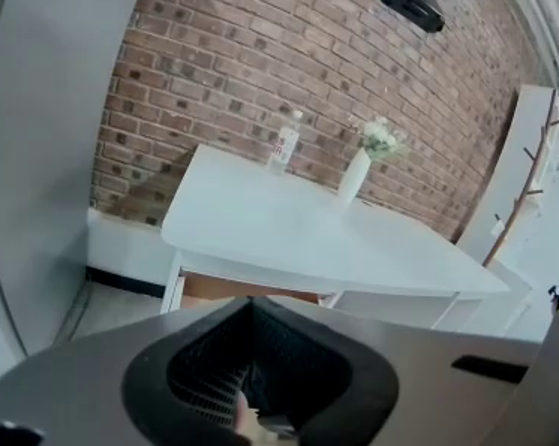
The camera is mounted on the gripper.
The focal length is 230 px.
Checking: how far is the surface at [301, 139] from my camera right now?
33 inches
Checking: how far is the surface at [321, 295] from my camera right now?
18 inches
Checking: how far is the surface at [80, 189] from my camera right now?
21 inches
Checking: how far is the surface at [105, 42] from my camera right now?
14 inches
